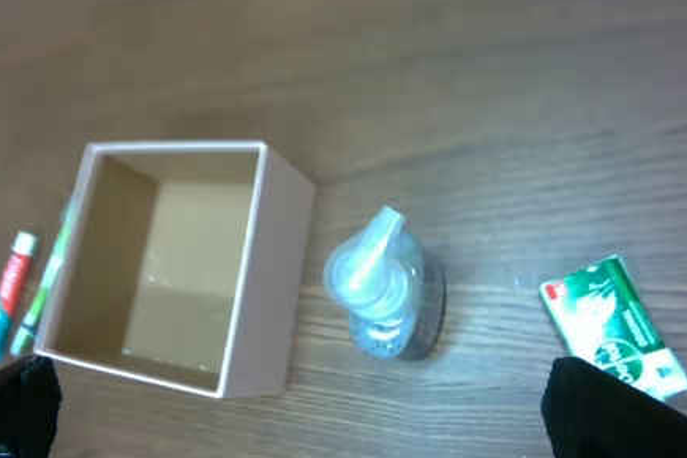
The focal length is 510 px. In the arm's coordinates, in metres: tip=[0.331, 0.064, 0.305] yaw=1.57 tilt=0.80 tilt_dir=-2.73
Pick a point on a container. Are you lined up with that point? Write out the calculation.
Container: at (169, 315)
Spot straight below the gripper: (460, 360)
Offset right in the picture ~ -0.269 m
Offset up in the picture ~ 0.039 m
Picture right, in the arm's axes = (cos(yaw), sin(yaw)) = (cos(1.57), sin(1.57)) = (0.001, 1.000)
Picture up, in the arm's axes = (-sin(yaw), cos(yaw)) = (-1.000, 0.001)
Move = offset right * picture right + offset up * picture up = -0.269 * (0.001, 1.000) + 0.039 * (-1.000, 0.001) = (-0.039, -0.269) m
Target = tip + move = (0.331, 0.064) + (-0.039, -0.269) = (0.292, -0.205) m
Length of the move = sqrt((-0.039)**2 + (-0.269)**2) = 0.272 m
Lined up (within 0.02 m)? 0.272 >= 0.02, so no
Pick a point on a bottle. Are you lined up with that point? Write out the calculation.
Bottle: at (381, 280)
Spot straight below the gripper: (460, 360)
Offset right in the picture ~ -0.025 m
Offset up in the picture ~ 0.044 m
Picture right, in the arm's axes = (cos(yaw), sin(yaw)) = (cos(1.57), sin(1.57)) = (0.001, 1.000)
Picture up, in the arm's axes = (-sin(yaw), cos(yaw)) = (-1.000, 0.001)
Move = offset right * picture right + offset up * picture up = -0.025 * (0.001, 1.000) + 0.044 * (-1.000, 0.001) = (-0.044, -0.025) m
Target = tip + move = (0.331, 0.064) + (-0.044, -0.025) = (0.287, 0.039) m
Length of the move = sqrt((-0.044)**2 + (-0.025)**2) = 0.051 m
Lined up (within 0.02 m)? 0.051 >= 0.02, so no
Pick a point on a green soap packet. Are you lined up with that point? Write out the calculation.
Green soap packet: at (591, 299)
Spot straight below the gripper: (460, 360)
Offset right in the picture ~ 0.088 m
Offset up in the picture ~ 0.040 m
Picture right, in the arm's axes = (cos(yaw), sin(yaw)) = (cos(1.57), sin(1.57)) = (0.001, 1.000)
Picture up, in the arm's axes = (-sin(yaw), cos(yaw)) = (-1.000, 0.001)
Move = offset right * picture right + offset up * picture up = 0.088 * (0.001, 1.000) + 0.040 * (-1.000, 0.001) = (-0.040, 0.088) m
Target = tip + move = (0.331, 0.064) + (-0.040, 0.088) = (0.291, 0.152) m
Length of the move = sqrt((-0.040)**2 + 0.088**2) = 0.097 m
Lined up (within 0.02 m)? 0.097 >= 0.02, so no
